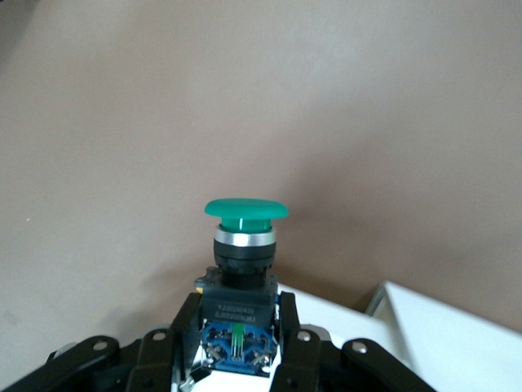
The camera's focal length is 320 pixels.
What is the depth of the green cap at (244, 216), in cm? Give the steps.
Physical size ≈ 3.4 cm
Opposite edges: (214, 216), (286, 216)
Apparent size = 286 - 214 = 72 px
Depth = focal length * physical size / apparent size = 320 * 3.4 / 72 = 15.1 cm
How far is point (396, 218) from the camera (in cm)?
40.8
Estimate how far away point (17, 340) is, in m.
0.599
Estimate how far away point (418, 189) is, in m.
0.392
